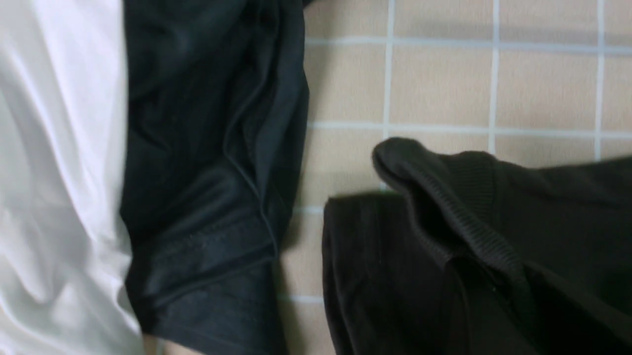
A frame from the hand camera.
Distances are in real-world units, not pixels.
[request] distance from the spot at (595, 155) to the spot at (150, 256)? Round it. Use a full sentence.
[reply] The spot at (150, 256) lies at a distance from the spot at (595, 155) of about 19 cm.
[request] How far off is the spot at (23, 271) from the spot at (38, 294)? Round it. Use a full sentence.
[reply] Measured point to point, the spot at (38, 294) and the spot at (23, 271) are 1 cm apart.
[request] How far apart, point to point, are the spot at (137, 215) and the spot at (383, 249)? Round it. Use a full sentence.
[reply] A straight line from the spot at (137, 215) to the spot at (383, 249) would be 10 cm long.
